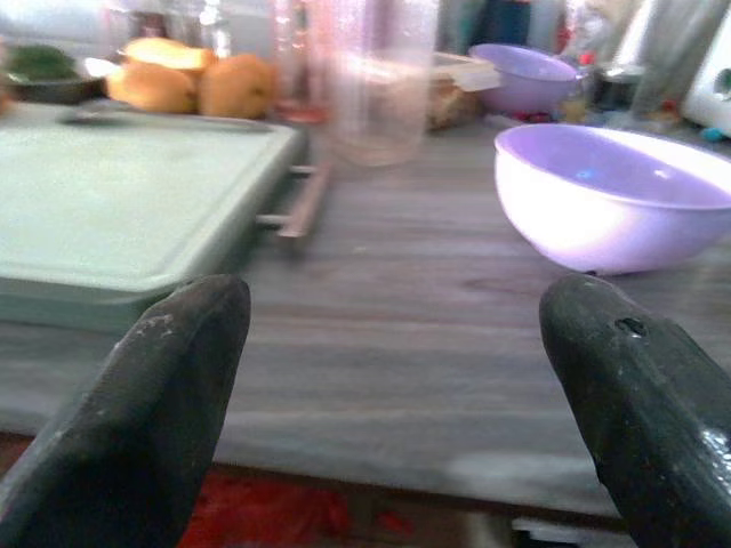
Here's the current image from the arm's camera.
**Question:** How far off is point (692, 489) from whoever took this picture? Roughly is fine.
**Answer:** 5 cm.

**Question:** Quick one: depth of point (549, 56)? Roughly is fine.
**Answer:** 60 cm.

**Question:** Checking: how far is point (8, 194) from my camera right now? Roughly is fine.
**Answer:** 27 cm.

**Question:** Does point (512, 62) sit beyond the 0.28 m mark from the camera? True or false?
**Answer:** True.

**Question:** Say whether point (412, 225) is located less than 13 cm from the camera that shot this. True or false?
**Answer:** False.

